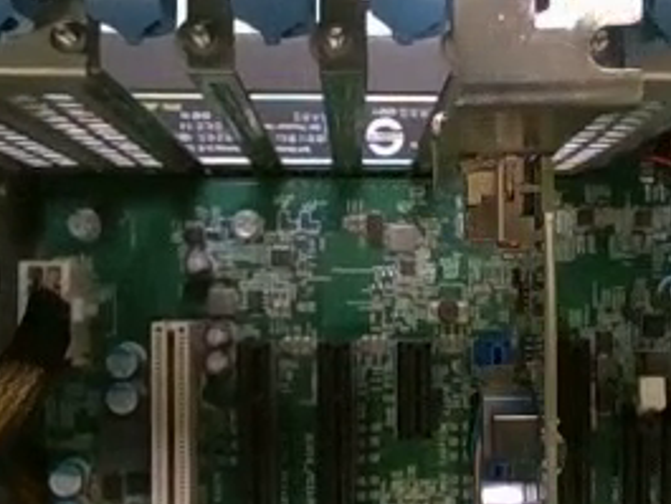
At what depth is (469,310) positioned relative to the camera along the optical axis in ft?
0.860

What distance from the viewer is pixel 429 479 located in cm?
25.9

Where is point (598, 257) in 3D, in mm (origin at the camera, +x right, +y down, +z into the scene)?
(71, 1, 262)

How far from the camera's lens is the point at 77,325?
0.256m

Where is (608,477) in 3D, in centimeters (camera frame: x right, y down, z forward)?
(7.3, 6.0, 25.7)

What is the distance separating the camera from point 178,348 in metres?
0.251

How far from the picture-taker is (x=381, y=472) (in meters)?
0.259

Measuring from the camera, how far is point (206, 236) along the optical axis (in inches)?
10.44

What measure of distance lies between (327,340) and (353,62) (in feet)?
0.383

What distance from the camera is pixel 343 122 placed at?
202mm

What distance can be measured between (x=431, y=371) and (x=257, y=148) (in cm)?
7.1

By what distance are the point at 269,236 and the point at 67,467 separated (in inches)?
3.05

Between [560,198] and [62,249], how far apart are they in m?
0.132

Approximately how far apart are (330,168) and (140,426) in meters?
0.082

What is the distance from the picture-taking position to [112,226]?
26.6 centimetres

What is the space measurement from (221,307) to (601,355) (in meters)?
0.101

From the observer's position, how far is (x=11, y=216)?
26.1 centimetres

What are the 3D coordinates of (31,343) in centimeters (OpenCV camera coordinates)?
(-6.1, 1.9, 20.5)
